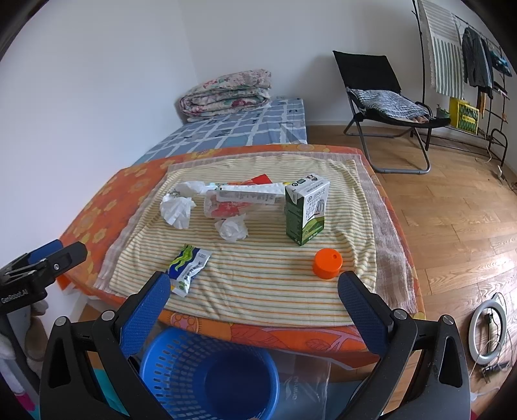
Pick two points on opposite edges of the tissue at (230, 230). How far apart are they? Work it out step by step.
Actual size ≈ 5.0 cm
Edges: (219, 233), (246, 226)
Size in the image = √((246 - 219)² + (233 - 226)²) = 28 px
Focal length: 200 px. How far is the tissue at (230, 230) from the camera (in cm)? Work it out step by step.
Distance = focal length × actual size / size in the image = 200 × 5.0 / 28 = 35.7 cm
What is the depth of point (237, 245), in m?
0.36
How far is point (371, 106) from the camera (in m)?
0.89
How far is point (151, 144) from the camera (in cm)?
116.2
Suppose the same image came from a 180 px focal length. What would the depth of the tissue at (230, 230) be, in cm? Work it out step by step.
Distance = focal length × actual size / size in the image = 180 × 5.0 / 28 = 32.1 cm
